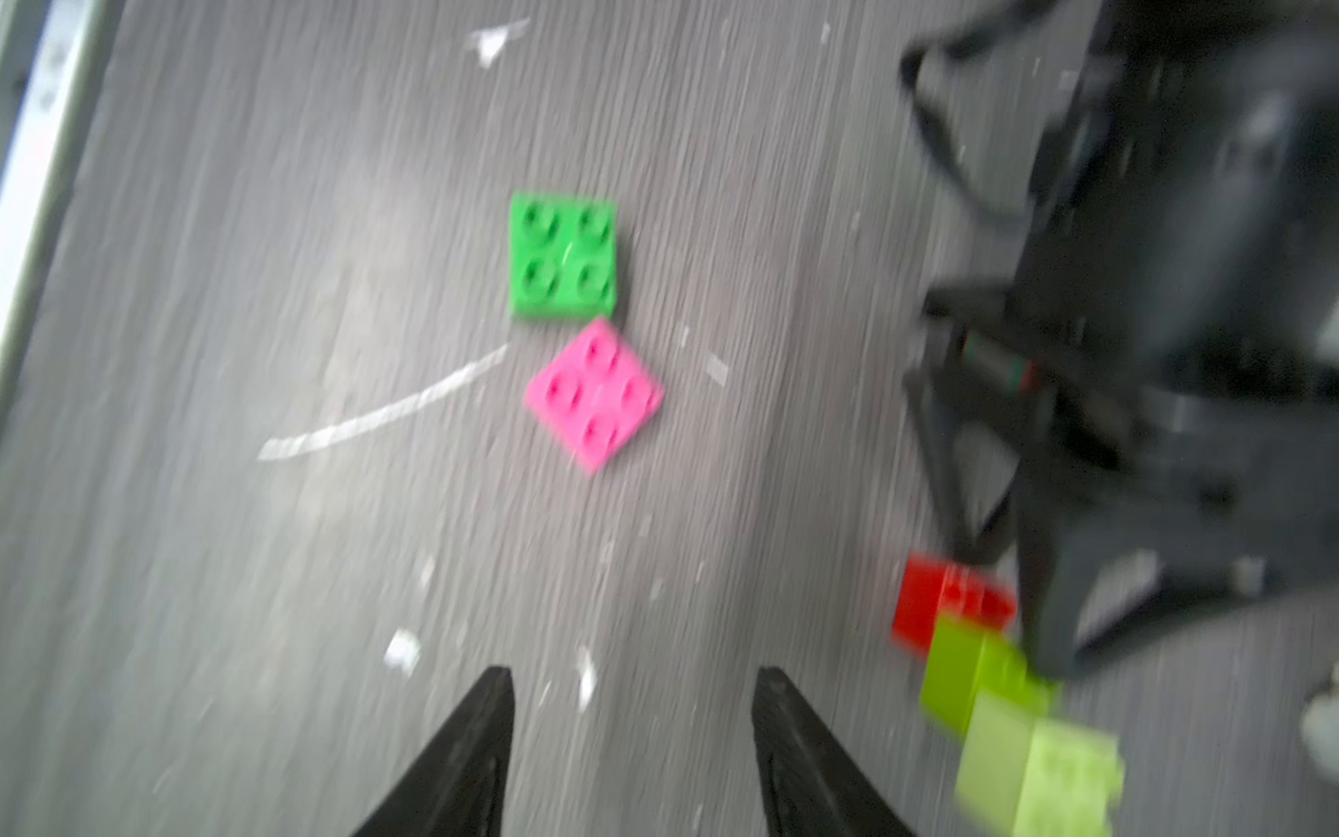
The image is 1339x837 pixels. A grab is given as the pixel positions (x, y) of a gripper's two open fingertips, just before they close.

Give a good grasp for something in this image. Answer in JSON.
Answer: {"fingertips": [[533, 458], [650, 342]]}

